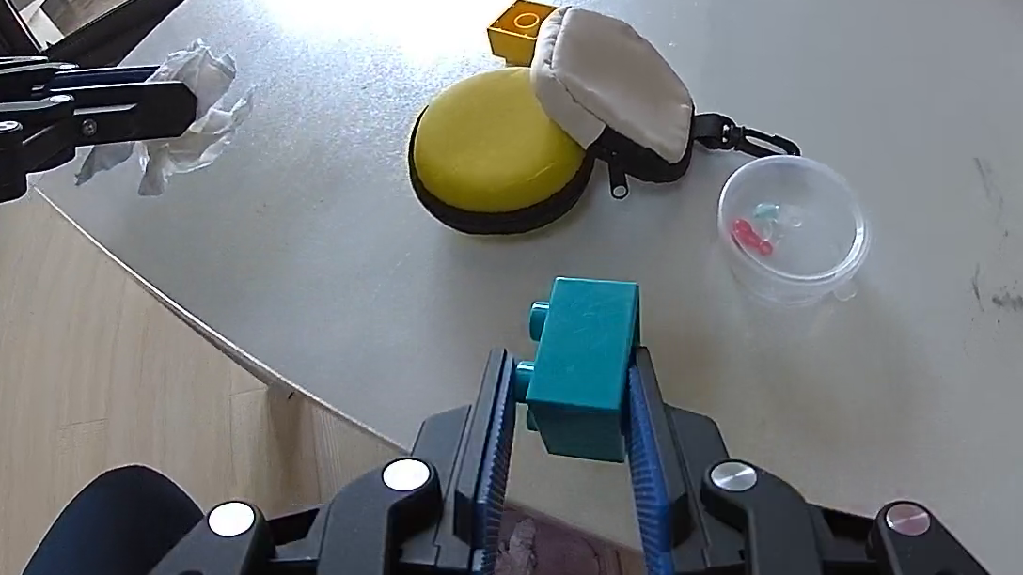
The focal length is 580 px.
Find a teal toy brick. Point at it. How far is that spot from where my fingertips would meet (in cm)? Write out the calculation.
Where the fingertips would meet: pixel (569, 385), depth ≈ 12.9 cm
Teal toy brick: pixel (582, 331), depth ≈ 12.0 cm
Forward = object depth - fingertip depth = 12.0 - 12.9 = -0.9 cm
Right of the fingertips ≈ 0.3 cm
Down from the fingertips ≈ -1.4 cm
Distance = √(forward² + right² + down²) = √((-0.9)² + 0.3² + (-1.4)²) = 1.7 cm
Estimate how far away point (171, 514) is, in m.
0.265
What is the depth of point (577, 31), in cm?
23.4
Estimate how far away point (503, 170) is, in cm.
21.8
